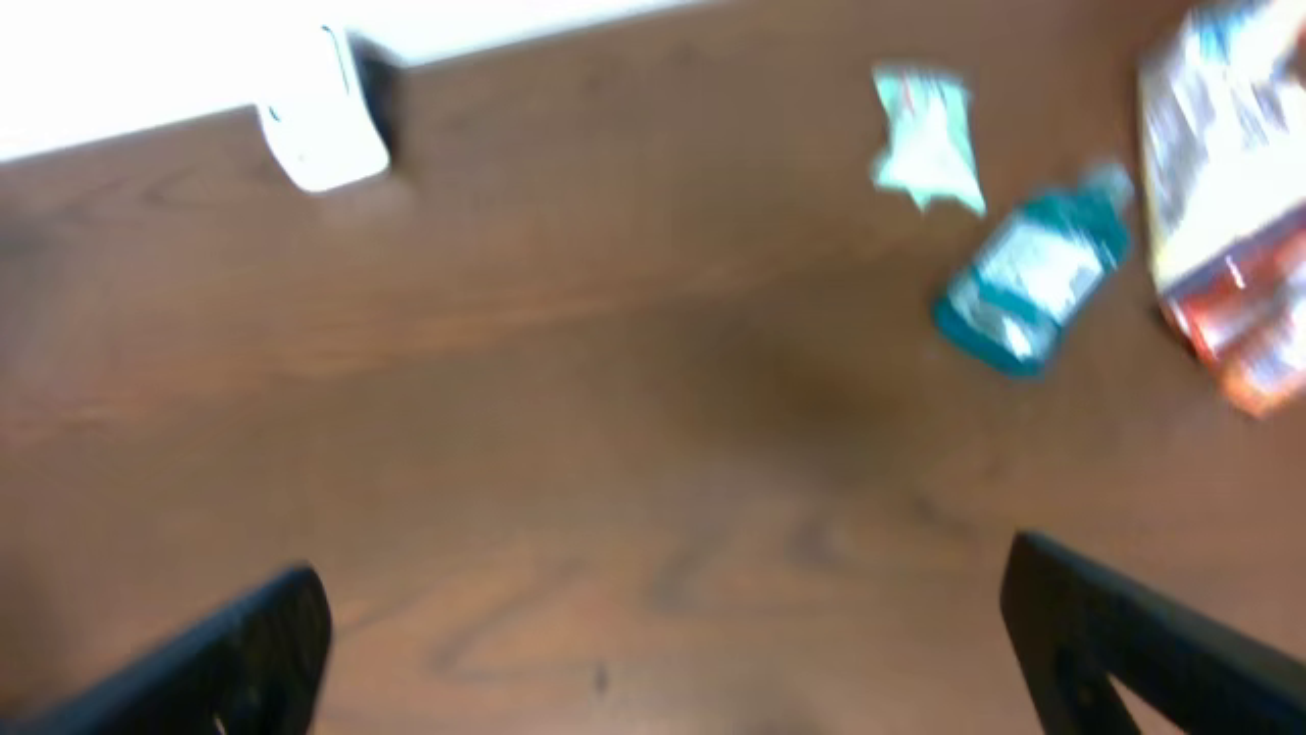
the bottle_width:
72 millimetres
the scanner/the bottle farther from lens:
The scanner
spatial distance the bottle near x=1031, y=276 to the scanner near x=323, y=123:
552 millimetres
